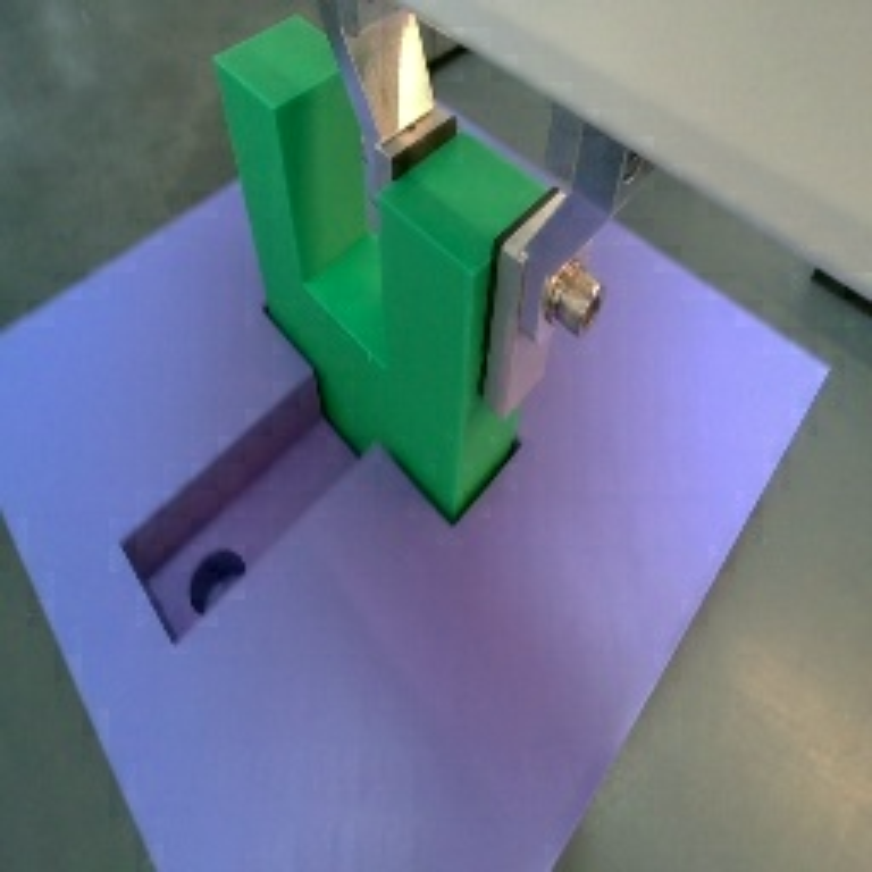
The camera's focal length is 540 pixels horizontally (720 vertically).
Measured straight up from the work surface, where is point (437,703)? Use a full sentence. Measured up from the work surface, point (437,703) is at 5.2 cm.
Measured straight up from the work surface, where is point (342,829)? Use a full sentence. Relative to the work surface, the height of point (342,829) is 5.2 cm.
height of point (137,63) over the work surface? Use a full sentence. Measured up from the work surface, point (137,63) is at 5.5 cm.
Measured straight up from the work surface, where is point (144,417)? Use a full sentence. Relative to the work surface, the height of point (144,417) is 5.2 cm.
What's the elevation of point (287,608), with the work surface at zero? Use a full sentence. Measured up from the work surface, point (287,608) is at 5.2 cm.
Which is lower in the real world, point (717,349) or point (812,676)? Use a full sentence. Of point (717,349) and point (812,676), point (812,676) is lower.
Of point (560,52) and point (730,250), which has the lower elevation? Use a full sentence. Of point (560,52) and point (730,250), point (730,250) is lower.
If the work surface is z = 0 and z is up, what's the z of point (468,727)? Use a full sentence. Measured up from the work surface, point (468,727) is at 5.2 cm.
